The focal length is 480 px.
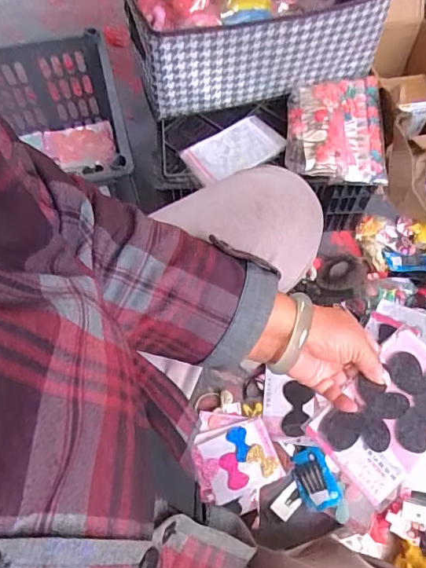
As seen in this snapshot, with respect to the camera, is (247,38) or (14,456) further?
(247,38)

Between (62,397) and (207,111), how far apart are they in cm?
74.4

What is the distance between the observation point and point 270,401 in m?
0.82

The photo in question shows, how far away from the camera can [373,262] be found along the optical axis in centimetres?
92.6

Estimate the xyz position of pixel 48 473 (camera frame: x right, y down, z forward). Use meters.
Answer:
(-0.071, 0.082, 0.212)

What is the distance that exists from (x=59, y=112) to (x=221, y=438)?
2.437 ft

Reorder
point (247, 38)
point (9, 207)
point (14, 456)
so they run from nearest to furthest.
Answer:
point (14, 456)
point (9, 207)
point (247, 38)

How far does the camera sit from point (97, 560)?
21.9cm

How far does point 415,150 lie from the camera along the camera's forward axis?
33.74 inches

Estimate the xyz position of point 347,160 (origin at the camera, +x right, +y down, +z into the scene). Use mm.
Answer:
(222, -205, 792)

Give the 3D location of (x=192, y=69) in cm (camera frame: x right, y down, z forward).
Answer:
(-3.4, -35.1, 78.7)

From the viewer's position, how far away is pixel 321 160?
76.5cm

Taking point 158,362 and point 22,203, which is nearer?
point 22,203

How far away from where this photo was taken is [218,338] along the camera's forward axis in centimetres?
39.9

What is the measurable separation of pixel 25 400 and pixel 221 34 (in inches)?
26.84

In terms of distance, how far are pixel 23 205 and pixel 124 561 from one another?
17.5 cm

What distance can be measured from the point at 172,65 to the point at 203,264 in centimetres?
50.3

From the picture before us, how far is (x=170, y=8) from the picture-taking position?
91.2 centimetres

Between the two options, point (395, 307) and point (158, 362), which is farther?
point (395, 307)

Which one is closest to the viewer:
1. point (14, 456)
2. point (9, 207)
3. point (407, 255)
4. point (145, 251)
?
point (14, 456)

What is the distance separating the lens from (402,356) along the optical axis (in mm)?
462

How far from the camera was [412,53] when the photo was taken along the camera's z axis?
0.99 metres

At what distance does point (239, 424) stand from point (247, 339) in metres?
0.45
